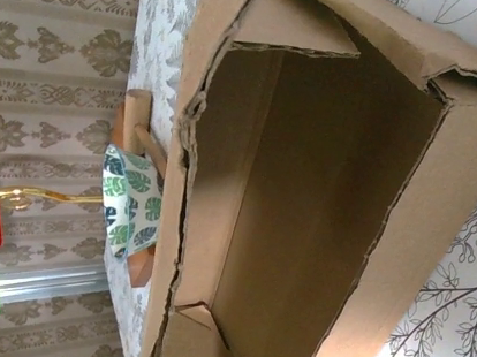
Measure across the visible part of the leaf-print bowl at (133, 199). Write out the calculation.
Physical size ≈ 9.7 cm
Edges: (131, 154), (131, 253)
Size in the image = 253 - 154 = 99 px
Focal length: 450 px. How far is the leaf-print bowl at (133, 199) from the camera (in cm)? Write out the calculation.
Distance from the camera = focal length · physical size / size in the image = 450 · 9.7 / 99 = 44.1 cm
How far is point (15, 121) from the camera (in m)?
0.608
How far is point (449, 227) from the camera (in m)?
0.163
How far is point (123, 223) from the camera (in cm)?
51.2
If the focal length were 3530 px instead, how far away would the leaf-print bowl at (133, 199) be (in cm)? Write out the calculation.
Distance from the camera = focal length · physical size / size in the image = 3530 · 9.7 / 99 = 345.9 cm
